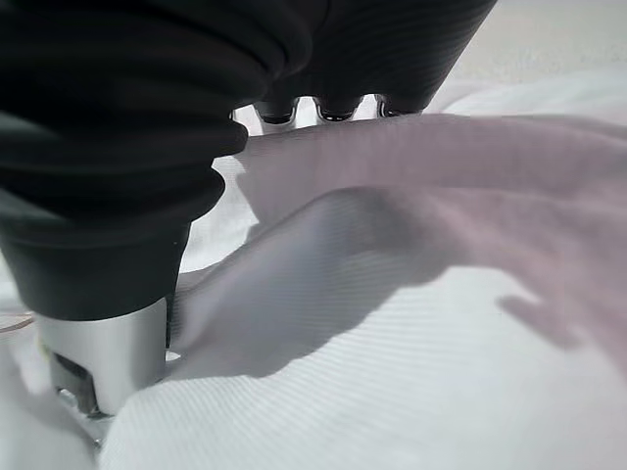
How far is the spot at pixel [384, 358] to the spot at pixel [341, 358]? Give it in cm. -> 1.2 centimeters.
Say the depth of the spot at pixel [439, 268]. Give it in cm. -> 9.9 centimeters.
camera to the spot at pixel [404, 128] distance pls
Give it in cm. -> 11.3 centimeters.
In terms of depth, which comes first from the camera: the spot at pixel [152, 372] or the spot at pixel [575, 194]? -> The spot at pixel [152, 372].
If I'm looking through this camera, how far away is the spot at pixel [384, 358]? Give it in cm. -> 8.8 centimeters.
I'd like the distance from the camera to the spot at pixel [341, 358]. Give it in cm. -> 8.9 centimeters.
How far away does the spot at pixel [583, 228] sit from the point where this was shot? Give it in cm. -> 10.3 centimeters.
